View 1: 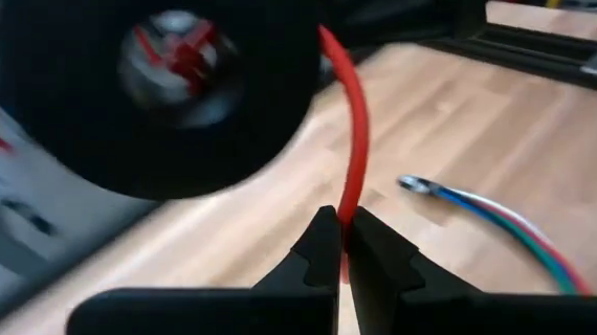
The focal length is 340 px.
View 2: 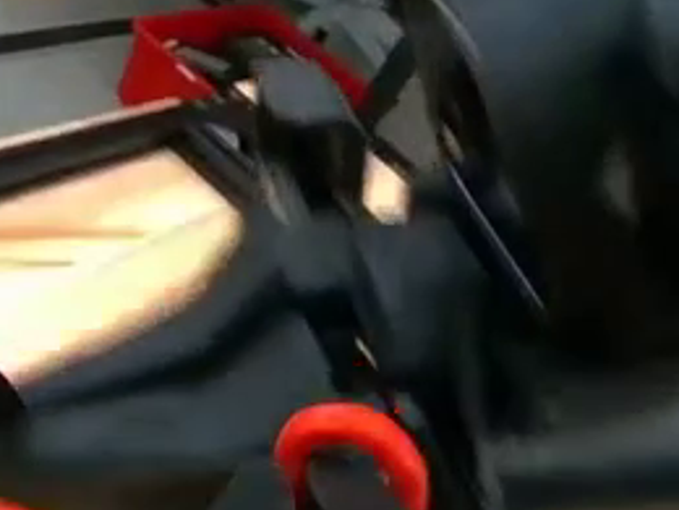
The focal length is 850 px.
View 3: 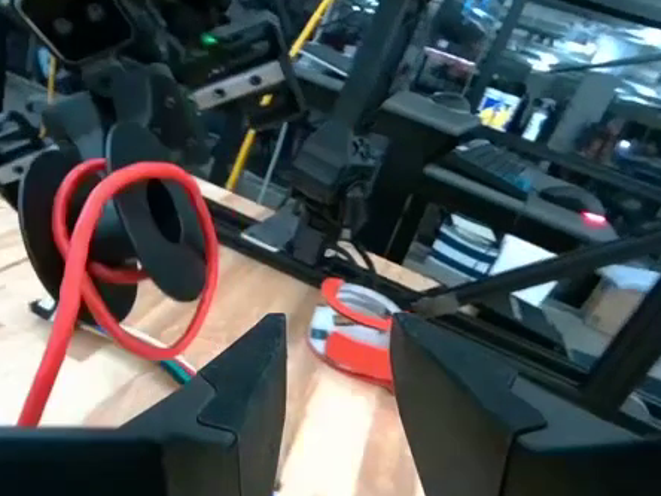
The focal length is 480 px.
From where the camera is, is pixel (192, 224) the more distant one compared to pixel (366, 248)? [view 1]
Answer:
Yes.
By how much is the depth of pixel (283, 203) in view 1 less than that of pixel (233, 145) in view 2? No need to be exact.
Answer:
16 cm.
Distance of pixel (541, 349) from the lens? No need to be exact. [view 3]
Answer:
62 cm.
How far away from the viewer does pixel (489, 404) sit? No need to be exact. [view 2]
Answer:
14 cm.
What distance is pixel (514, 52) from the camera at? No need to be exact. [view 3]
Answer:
334 cm.
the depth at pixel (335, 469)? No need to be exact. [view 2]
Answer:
10 cm.
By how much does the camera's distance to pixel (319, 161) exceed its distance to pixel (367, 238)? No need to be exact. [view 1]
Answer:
36 cm.
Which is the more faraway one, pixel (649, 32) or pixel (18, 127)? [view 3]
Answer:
Pixel (649, 32).
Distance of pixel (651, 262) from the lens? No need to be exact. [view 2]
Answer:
12 cm.
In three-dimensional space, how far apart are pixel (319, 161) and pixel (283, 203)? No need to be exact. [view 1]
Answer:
8 cm.
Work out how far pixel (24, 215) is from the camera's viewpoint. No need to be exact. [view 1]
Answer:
162 cm.
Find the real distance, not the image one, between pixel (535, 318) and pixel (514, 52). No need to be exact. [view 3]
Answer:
315 cm.
